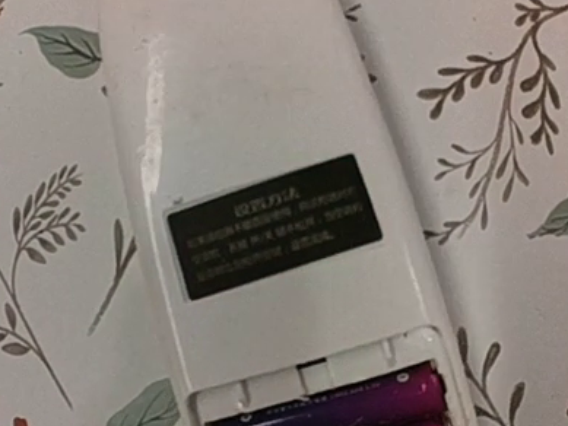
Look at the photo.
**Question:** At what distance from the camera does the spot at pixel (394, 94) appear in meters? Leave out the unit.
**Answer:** 0.114

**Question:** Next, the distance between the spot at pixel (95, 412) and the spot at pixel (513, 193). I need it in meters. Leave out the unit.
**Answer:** 0.109

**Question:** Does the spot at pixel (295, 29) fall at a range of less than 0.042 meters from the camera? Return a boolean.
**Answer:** False

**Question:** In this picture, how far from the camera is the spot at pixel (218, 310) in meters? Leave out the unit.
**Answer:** 0.088

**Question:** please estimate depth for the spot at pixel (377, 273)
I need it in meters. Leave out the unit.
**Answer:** 0.088

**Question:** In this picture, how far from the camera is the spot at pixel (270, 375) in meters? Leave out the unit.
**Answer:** 0.085

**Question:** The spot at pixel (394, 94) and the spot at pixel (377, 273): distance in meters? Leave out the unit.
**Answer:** 0.048

